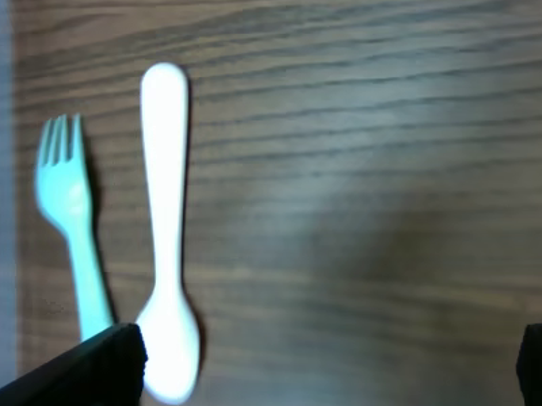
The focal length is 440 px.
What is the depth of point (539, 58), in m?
0.185
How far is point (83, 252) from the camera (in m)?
0.211
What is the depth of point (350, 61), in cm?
19.5
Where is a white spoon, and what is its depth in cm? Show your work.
Pixel: (168, 324)
Opposite edges: (156, 64), (171, 404)
Size in pixels = sqrt((171 - 156)**2 + (404 - 64)**2) = 340 px
Real size ~ 16.3 cm
Distance from the camera = focal length * real size / size in pixels = 440 * 16.3 / 340 = 21.1 cm
